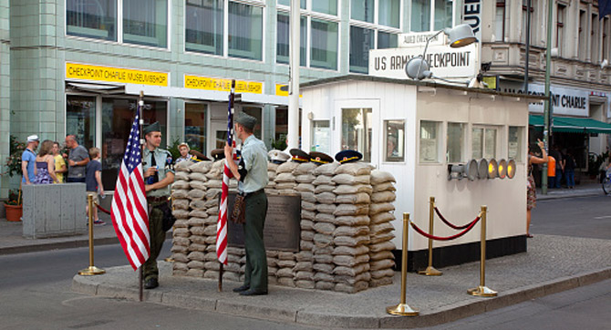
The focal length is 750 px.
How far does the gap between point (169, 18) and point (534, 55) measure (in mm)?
20236

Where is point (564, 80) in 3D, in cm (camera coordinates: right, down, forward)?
(1301, -423, 3766)

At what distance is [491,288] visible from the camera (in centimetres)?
914

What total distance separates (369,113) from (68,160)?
8.63 metres

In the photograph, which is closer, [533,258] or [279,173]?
[279,173]

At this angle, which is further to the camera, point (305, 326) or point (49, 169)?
point (49, 169)

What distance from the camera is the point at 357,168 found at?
866 centimetres

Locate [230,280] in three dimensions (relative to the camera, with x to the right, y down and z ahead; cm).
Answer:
(-94, 144, 941)

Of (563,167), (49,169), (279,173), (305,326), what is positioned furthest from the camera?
(563,167)

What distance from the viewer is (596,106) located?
135 ft

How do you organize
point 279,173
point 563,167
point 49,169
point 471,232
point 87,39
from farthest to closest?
point 563,167 > point 87,39 > point 49,169 > point 471,232 > point 279,173

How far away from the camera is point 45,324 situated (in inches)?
291

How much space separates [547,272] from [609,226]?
27.5 ft

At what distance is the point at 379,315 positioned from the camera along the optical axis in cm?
747

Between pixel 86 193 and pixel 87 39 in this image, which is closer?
pixel 86 193

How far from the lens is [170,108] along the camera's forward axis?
2181cm

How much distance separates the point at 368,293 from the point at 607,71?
37080 mm

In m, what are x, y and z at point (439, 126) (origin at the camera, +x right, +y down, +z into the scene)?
(1.86, -0.54, 10.48)

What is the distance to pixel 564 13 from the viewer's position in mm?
38500

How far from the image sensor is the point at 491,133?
38.3 ft

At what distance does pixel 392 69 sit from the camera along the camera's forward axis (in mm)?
14414

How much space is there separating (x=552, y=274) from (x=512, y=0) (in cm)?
2666

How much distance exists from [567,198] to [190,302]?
23.9 m
